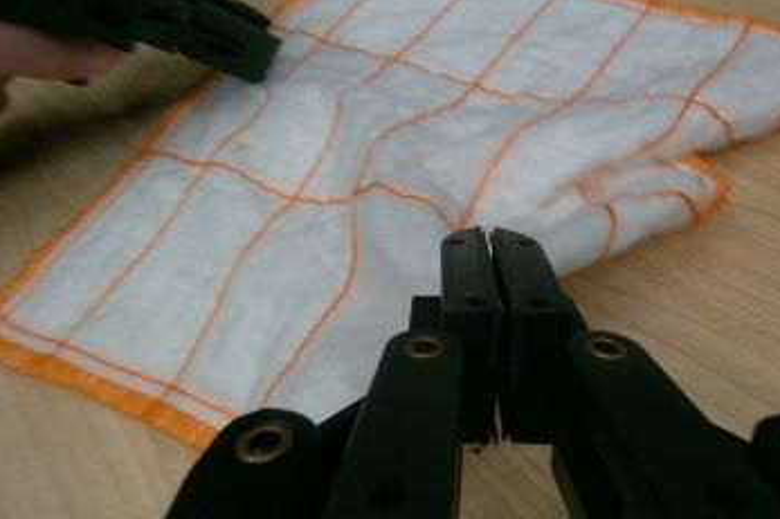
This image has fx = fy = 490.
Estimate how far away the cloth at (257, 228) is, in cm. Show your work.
Actual size ≈ 30.8 cm
Opposite edges: (5, 361), (680, 7)
Size in pixels = sqrt((680 - 5)^2 + (361 - 7)^2) = 762 px
Depth = focal length * actual size / size in pixels = 490 * 30.8 / 762 = 19.8 cm
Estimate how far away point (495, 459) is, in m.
0.128
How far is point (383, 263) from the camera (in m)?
0.161
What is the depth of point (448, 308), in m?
0.077
